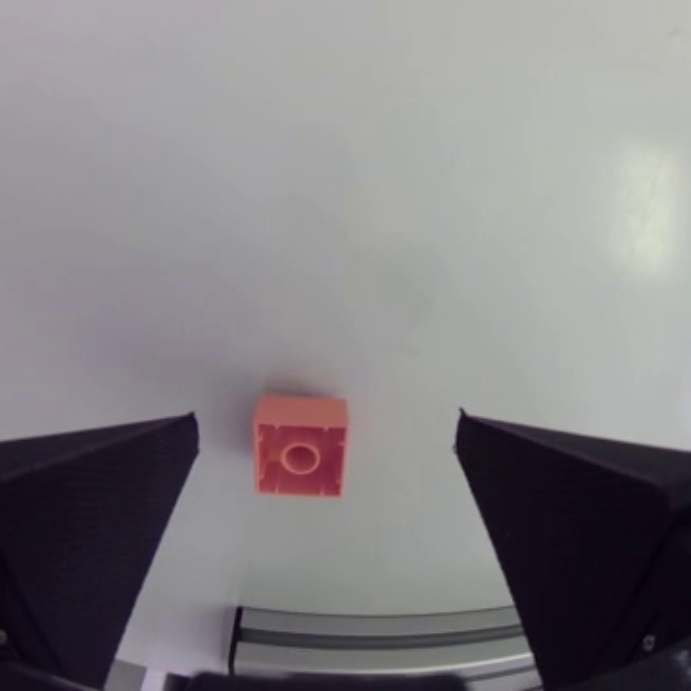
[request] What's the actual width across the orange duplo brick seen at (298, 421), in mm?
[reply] 30
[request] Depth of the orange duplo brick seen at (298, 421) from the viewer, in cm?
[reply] 14.1
